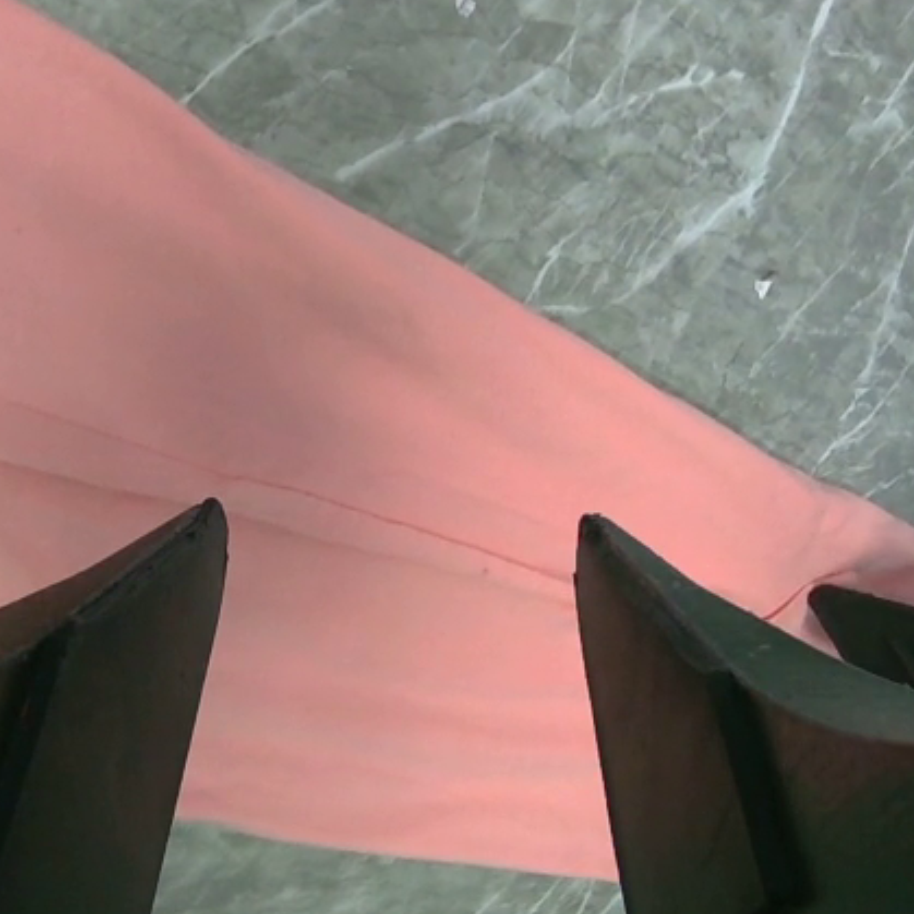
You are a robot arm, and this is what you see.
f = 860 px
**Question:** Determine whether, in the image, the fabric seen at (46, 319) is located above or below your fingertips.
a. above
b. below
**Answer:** a.

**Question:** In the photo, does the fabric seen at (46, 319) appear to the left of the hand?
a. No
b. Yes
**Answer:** b.

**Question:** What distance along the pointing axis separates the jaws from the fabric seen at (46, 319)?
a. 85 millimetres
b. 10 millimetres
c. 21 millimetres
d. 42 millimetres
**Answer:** a.

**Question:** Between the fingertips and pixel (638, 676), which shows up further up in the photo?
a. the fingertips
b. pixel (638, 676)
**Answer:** a.

